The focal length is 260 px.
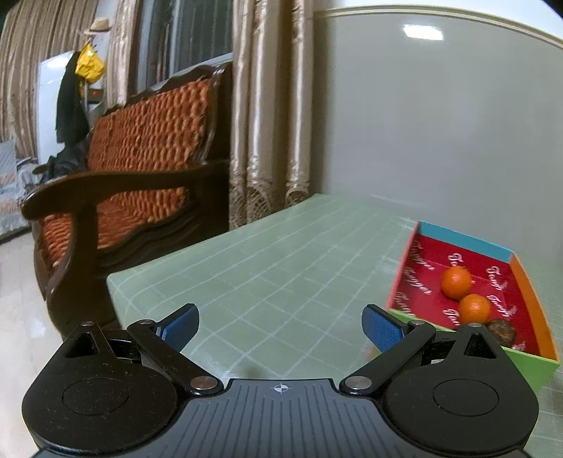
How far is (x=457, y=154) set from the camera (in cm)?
46.9

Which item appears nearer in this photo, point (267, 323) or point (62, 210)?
point (267, 323)

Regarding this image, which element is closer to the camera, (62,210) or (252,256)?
(252,256)

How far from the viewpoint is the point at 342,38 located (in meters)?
0.529

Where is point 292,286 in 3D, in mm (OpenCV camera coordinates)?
(13, 48, 289)

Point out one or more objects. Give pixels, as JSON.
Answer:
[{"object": "wooden sofa", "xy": [141, 169]}, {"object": "dark brown round fruit", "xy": [501, 331]}, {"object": "colourful box", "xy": [528, 292]}]

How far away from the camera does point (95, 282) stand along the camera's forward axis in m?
0.504

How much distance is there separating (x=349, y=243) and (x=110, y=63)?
203.5 cm

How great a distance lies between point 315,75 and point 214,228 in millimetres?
537

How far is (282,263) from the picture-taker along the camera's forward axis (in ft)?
1.100

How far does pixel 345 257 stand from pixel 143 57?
1.896 meters

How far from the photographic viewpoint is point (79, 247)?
459 millimetres

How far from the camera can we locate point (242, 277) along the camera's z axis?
0.301 m

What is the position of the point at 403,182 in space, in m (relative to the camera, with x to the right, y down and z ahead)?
(0.295, -0.144, 0.573)

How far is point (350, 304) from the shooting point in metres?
0.264

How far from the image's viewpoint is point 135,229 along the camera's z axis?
2.084 feet

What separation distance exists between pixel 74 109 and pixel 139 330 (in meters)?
2.263

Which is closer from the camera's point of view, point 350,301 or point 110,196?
point 350,301
